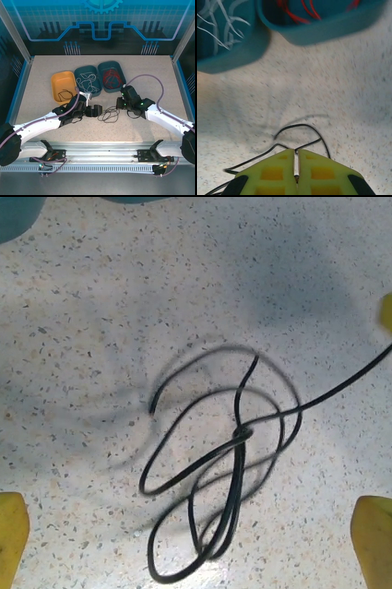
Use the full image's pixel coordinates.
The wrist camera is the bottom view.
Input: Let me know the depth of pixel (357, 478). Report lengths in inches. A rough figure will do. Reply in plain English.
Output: Relative to the camera, pixel (357, 478) sits at a depth of 12 inches.
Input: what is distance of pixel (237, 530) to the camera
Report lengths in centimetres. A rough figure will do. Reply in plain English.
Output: From the lens, pixel (237, 530) is about 24 centimetres away.
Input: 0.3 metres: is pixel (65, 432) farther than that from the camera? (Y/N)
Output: N
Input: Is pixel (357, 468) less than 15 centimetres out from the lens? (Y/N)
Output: N
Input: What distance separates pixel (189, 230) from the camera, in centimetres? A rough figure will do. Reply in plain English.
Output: Relative to the camera, pixel (189, 230) sits at a depth of 27 centimetres.
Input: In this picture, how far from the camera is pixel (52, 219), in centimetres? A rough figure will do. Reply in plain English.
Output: Looking through the camera, pixel (52, 219) is about 22 centimetres away.
